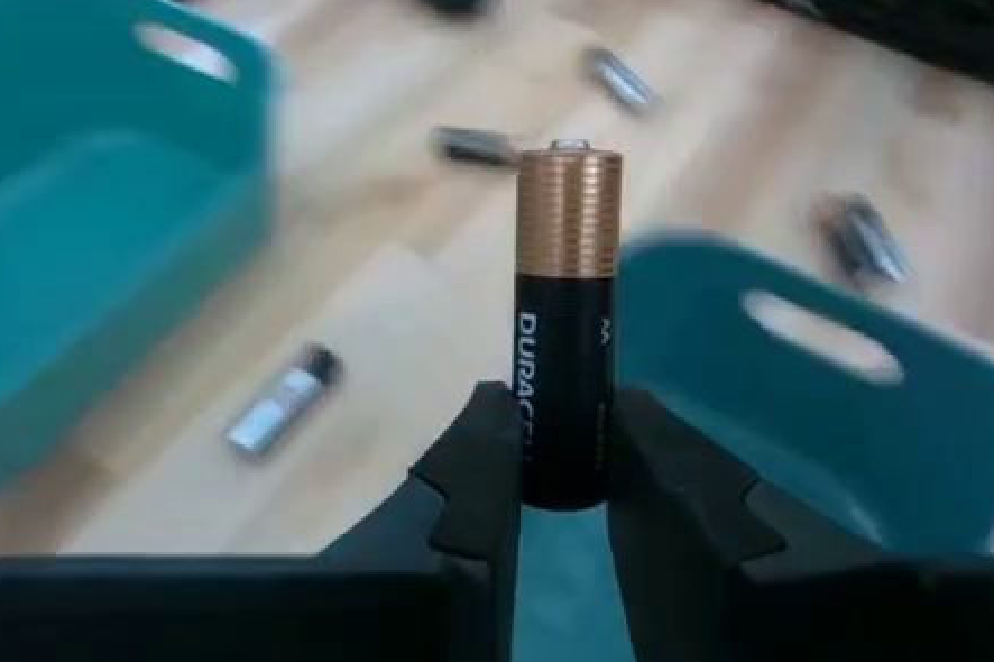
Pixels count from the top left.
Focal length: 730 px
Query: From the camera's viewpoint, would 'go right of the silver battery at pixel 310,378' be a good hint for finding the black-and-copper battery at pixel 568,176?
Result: yes
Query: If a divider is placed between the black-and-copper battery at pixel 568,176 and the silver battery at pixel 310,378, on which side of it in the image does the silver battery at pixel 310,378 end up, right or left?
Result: left
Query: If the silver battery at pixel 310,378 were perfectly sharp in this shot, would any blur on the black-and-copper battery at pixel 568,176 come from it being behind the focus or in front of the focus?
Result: in front of the focus
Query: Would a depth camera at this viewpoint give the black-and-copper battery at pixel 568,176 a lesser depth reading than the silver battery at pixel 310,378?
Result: yes
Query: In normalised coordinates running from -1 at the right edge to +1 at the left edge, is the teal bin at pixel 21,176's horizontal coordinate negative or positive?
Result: positive
